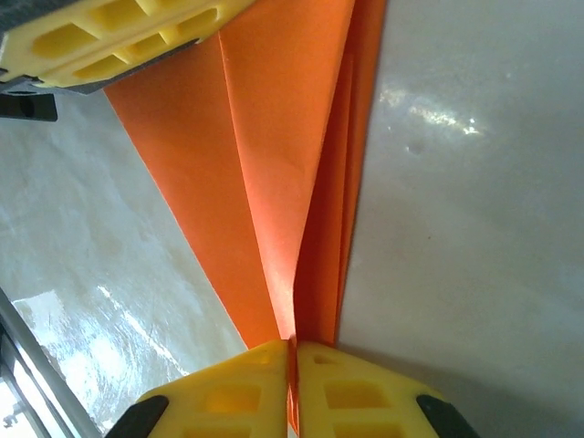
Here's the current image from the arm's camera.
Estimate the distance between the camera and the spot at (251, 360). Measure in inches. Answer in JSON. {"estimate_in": 3.1}
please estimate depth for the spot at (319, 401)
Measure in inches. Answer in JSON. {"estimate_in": 2.5}
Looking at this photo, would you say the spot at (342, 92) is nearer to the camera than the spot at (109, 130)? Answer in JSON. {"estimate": true}
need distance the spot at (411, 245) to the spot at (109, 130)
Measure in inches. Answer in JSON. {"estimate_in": 4.5}
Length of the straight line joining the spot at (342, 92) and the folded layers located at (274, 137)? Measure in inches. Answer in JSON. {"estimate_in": 0.8}
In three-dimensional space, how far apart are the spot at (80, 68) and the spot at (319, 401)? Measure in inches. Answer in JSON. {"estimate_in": 3.1}
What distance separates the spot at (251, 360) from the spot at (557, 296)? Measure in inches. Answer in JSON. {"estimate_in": 2.3}
